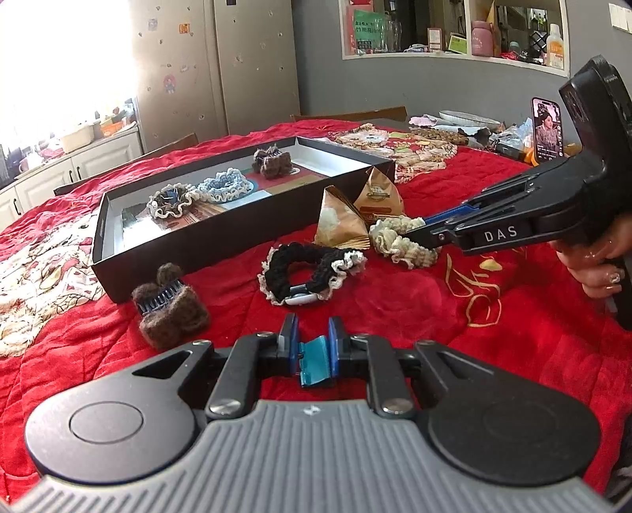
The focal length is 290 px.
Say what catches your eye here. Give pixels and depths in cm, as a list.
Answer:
- small teal clip (315, 361): 12.4 cm
- red quilt (395, 299): 18.6 cm

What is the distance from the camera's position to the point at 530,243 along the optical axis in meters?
0.13

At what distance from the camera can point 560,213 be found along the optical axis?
0.11 metres

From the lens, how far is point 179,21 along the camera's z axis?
990 millimetres

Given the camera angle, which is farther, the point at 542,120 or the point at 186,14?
the point at 186,14

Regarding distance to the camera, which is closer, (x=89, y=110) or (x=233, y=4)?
(x=233, y=4)

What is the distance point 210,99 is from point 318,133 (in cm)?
100.5

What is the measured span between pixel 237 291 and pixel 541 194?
0.21m

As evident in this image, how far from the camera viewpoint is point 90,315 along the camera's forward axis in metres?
0.19

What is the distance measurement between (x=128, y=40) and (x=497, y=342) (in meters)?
1.62

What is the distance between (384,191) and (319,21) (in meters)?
1.57

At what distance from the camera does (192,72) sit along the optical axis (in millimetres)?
1174

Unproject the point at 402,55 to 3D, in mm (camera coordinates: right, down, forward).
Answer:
(379, -828, 1006)

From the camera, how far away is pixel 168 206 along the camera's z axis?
308 millimetres

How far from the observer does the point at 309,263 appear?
222mm

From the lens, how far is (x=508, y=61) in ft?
2.16

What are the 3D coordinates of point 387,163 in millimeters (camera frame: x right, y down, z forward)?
(82, -97, 309)

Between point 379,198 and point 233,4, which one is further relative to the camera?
point 233,4
